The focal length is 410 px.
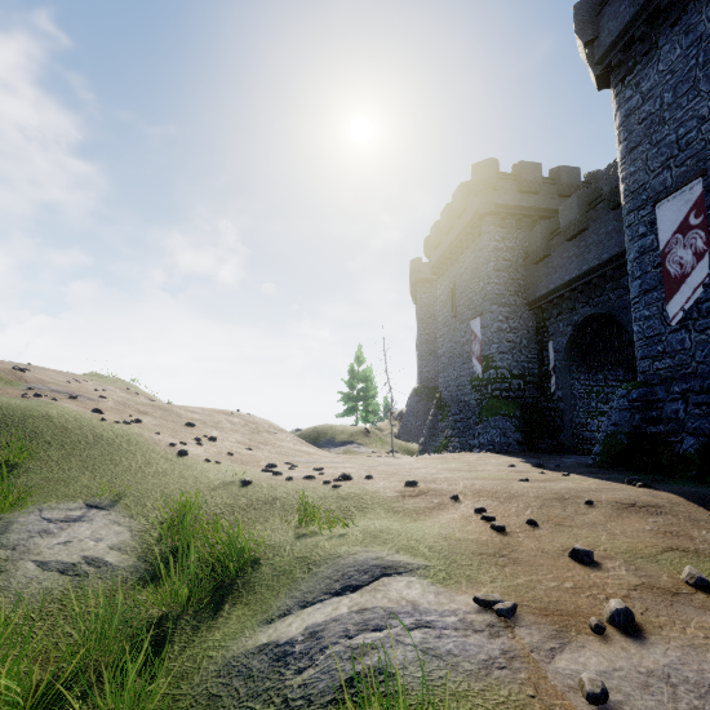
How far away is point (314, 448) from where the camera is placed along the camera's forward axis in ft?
59.8

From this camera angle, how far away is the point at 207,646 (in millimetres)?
4385

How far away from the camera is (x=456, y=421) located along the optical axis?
1090 inches

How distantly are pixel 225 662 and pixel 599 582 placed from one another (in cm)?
399

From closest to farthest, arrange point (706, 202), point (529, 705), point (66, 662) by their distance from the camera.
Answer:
point (529, 705) → point (66, 662) → point (706, 202)

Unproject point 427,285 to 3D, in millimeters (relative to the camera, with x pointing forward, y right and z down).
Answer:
(55126, 9871, -9203)

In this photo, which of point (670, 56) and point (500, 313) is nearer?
point (670, 56)

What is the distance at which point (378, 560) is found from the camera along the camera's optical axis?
491 cm

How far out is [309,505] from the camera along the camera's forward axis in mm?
7135

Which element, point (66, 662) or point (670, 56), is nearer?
point (66, 662)

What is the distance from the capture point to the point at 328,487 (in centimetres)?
868

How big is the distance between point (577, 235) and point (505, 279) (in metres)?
5.10

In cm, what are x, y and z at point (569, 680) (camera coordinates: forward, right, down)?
(297, 159, 241)

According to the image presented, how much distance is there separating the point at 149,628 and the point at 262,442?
36.7 feet

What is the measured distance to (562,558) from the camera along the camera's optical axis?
16.3ft

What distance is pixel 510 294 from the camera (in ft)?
79.3

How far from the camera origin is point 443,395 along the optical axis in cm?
3151

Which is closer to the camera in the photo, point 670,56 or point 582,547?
point 582,547

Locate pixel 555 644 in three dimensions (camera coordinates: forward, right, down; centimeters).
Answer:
(337, 169, 243)

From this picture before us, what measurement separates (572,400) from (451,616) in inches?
785

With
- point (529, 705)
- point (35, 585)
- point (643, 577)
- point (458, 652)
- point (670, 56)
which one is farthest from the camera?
point (670, 56)

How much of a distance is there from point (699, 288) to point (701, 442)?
416 cm

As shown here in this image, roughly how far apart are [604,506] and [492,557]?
3.09m
